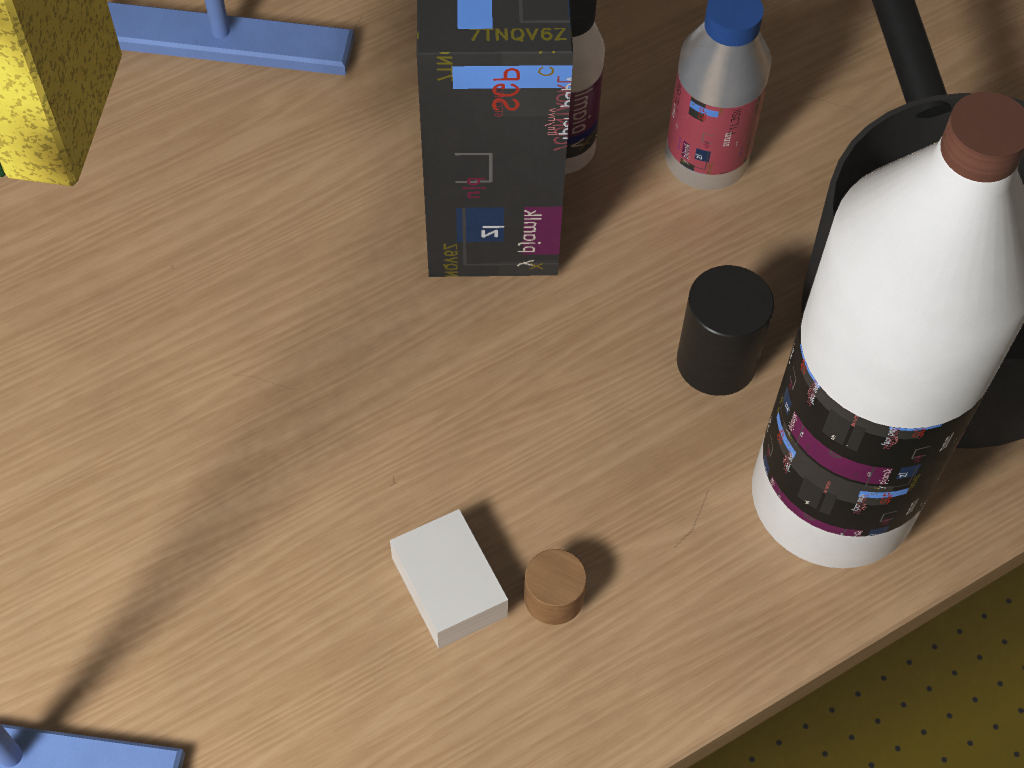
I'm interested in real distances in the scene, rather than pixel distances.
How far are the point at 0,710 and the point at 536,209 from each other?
0.375 meters

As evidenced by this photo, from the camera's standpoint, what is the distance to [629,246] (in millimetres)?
948

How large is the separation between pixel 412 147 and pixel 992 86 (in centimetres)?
36.0

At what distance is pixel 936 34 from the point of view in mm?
1031

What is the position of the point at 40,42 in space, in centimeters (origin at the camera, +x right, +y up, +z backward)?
(-17.6, 12.7, -61.0)

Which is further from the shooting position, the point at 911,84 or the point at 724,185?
the point at 724,185

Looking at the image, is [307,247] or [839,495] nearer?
[839,495]

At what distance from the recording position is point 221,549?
2.792ft

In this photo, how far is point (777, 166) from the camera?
978 millimetres

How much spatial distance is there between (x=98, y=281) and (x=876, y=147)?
1.449 ft

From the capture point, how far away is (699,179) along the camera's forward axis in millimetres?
961

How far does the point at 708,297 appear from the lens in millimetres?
856

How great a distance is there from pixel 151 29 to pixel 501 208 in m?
0.281

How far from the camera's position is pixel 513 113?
2.654 feet

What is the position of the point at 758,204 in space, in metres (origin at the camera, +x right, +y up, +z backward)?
(0.145, 0.106, -0.964)

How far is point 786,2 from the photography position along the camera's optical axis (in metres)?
1.042

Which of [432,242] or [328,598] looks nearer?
[328,598]

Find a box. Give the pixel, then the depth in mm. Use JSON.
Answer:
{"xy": [494, 133], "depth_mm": 822}
